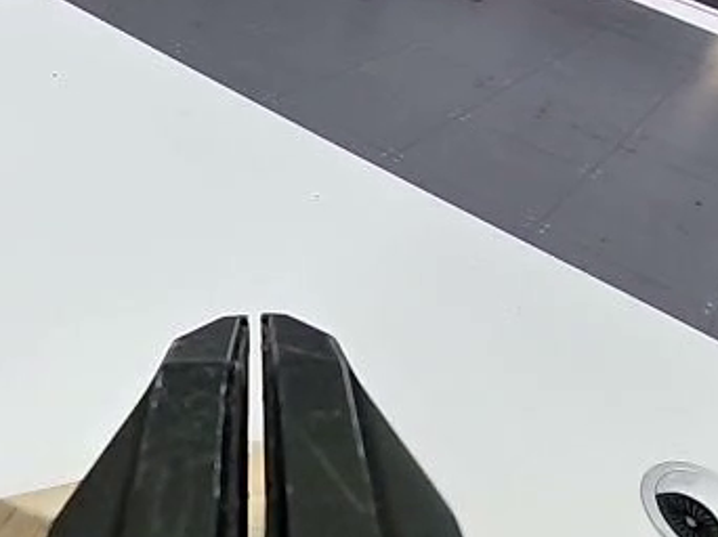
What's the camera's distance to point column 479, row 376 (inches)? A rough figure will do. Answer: Maybe 13 inches.
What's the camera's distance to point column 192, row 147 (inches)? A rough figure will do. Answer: Maybe 17 inches.
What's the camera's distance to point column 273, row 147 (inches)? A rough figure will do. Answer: Maybe 18 inches.
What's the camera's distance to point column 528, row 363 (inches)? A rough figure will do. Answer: Maybe 14 inches.
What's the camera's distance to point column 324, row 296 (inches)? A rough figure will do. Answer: Maybe 14 inches.
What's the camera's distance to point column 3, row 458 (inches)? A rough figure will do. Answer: Maybe 9 inches.
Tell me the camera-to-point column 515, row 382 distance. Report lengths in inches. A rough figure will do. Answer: 13 inches or so.
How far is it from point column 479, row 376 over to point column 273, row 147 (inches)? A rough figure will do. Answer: About 9 inches, straight-line.
